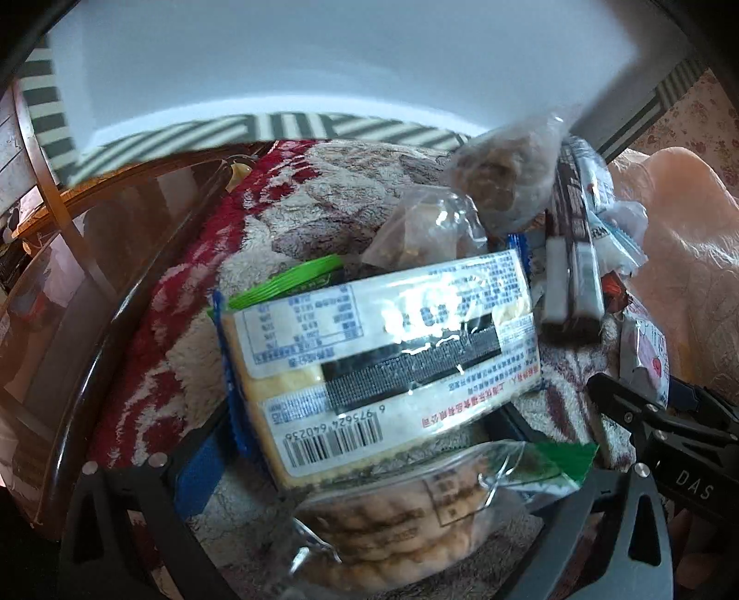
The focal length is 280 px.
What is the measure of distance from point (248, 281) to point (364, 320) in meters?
0.086

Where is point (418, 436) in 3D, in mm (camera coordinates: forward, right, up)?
(80, 16, -36)

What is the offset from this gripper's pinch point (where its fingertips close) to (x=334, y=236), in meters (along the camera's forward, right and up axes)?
(0.039, -0.019, 0.085)

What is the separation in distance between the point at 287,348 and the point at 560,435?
120 millimetres

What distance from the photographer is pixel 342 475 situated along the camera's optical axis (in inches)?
2.85

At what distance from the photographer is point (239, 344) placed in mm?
70

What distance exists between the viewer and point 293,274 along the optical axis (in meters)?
0.116

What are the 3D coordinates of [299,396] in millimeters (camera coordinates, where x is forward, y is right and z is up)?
(72, -17, -21)

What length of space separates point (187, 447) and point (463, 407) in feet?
0.294

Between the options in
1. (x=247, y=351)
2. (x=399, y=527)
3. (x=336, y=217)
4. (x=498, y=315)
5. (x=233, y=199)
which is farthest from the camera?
(x=233, y=199)

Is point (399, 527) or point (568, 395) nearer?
point (399, 527)

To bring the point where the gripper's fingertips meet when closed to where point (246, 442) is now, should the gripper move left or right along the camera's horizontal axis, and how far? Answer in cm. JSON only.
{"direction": "left", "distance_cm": 3.6}

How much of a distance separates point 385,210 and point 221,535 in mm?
211

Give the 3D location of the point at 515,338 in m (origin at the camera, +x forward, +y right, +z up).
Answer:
(0.093, 0.055, -0.007)

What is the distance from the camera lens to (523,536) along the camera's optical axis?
0.237ft

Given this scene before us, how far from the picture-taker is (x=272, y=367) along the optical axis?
7.1cm

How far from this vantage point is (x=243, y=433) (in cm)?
7.5

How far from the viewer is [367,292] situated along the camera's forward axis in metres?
0.080

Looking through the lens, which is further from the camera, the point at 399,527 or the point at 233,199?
the point at 233,199

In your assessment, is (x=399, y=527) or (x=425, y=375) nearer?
(x=399, y=527)

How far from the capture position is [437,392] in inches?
3.25

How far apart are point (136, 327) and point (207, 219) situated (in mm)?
121

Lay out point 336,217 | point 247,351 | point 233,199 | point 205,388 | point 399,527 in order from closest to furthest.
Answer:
1. point 399,527
2. point 247,351
3. point 205,388
4. point 336,217
5. point 233,199

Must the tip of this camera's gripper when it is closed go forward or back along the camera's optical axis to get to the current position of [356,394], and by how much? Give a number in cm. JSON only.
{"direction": "back", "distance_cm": 5.4}

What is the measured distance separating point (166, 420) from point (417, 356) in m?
0.115

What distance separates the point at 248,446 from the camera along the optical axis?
0.245ft

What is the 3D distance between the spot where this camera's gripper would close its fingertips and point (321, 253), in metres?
0.081
